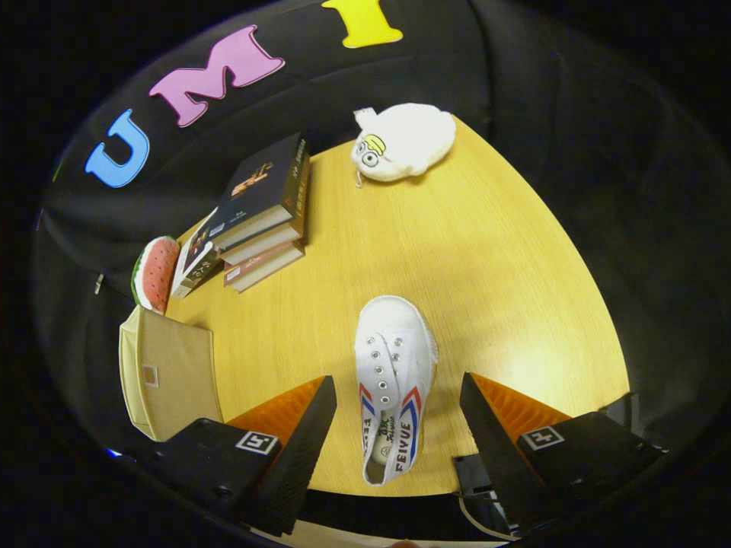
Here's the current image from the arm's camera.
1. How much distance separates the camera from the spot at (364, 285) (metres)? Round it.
0.35
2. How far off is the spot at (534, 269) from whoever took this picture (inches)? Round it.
10
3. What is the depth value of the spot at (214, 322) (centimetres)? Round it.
46
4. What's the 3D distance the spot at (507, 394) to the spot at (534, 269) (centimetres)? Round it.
22
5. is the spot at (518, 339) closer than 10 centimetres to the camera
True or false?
false
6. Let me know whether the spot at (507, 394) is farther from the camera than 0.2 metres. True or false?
false
